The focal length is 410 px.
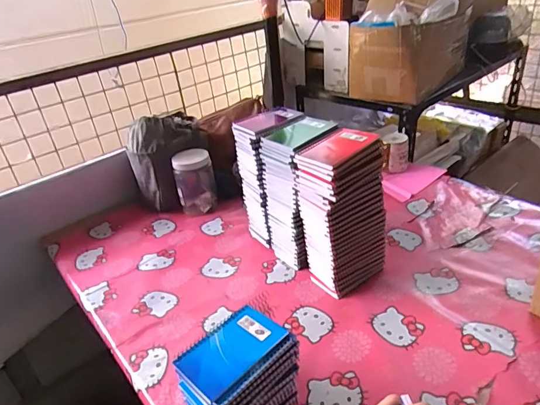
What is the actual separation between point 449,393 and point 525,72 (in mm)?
1543

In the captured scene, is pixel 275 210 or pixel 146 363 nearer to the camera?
pixel 146 363

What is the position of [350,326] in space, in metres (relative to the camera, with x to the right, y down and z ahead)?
(0.140, 0.217, 0.717)

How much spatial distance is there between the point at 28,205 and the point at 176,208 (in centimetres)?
35.6

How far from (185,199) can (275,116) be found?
1.217 ft

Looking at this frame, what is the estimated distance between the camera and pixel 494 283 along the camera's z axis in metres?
0.763

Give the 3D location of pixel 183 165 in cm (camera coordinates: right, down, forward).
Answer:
(-21.7, -9.2, 103.9)

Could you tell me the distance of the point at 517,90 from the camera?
170.8cm

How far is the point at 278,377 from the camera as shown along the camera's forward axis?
53.1 centimetres

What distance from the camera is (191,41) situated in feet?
3.998

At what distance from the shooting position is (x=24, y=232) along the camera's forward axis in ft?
3.382

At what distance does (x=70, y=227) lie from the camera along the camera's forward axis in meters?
1.093

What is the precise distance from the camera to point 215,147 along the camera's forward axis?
1.241 m

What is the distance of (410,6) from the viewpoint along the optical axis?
114.1cm

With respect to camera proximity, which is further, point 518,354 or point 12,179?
point 12,179

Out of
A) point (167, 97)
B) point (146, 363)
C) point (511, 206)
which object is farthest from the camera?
point (167, 97)

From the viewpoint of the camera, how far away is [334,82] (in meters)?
1.360

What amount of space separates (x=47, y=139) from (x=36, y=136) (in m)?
0.026

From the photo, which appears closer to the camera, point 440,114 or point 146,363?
point 146,363

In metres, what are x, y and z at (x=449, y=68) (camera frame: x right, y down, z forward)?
(0.575, -0.430, 1.304)

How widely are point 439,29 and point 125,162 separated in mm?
947

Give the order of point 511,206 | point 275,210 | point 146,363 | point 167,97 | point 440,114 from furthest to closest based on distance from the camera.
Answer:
1. point 440,114
2. point 167,97
3. point 511,206
4. point 275,210
5. point 146,363

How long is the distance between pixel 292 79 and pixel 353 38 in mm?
290
